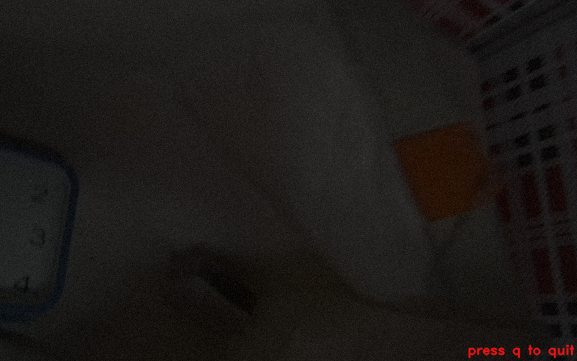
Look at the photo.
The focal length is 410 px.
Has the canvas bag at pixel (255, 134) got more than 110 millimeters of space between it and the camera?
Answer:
yes
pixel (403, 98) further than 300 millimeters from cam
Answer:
no
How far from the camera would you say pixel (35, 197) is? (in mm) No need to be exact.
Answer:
241
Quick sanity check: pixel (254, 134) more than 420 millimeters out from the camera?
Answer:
no
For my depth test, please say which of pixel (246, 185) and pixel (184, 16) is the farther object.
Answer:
pixel (246, 185)
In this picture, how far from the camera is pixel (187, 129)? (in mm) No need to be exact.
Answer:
237
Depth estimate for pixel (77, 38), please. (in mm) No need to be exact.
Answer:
184
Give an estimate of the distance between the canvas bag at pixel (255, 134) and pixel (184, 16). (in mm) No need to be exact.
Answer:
60
